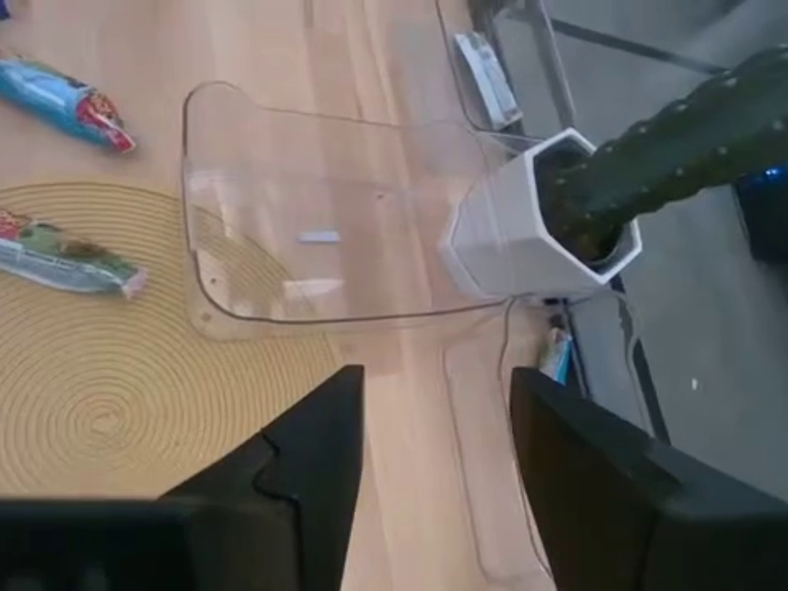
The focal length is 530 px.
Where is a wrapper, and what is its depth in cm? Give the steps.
Pixel: (20, 245)
Opposite edges: (26, 278), (46, 223)
Span in the image = √((46 − 26)² + (278 − 223)²) = 59 px
Physical span ≈ 4.1 cm
Depth = focal length × physical span ÷ span in the image = 530 × 4.1 ÷ 59 = 36.8 cm
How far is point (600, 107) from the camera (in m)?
2.295
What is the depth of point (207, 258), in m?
0.427
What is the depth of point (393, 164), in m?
0.545
